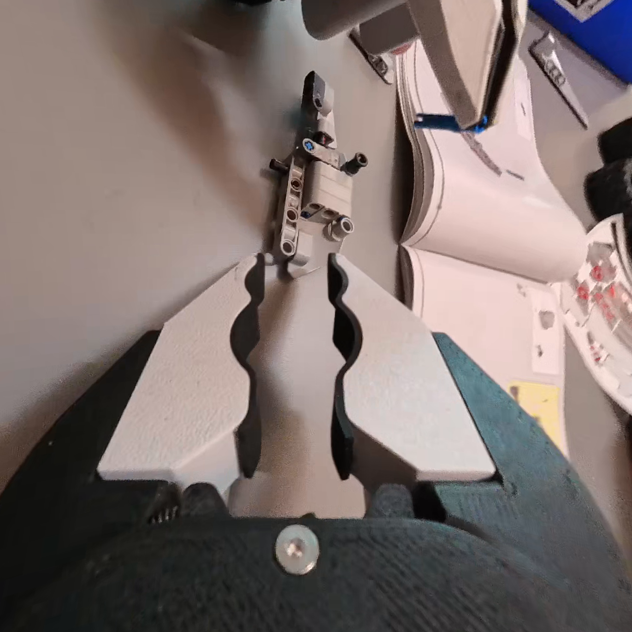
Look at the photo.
**Report the depth difference of the sticker sheet seen at (620,327) with respect to the grey lego sub-assembly seen at (309,192).
A: 78mm
B: 134mm**
B: 134mm

**Quick sanity check: point (117,405) more than 30mm out from the camera?
A: Yes
B: No**
A: Yes

**depth from camera for point (116,400)
A: 74mm
B: 53mm**
A: 74mm

**How much greater is the camera distance to the open instruction booklet seen at (476,212) than to the desk seen at (45,135)?
A: 45mm
B: 74mm**
B: 74mm

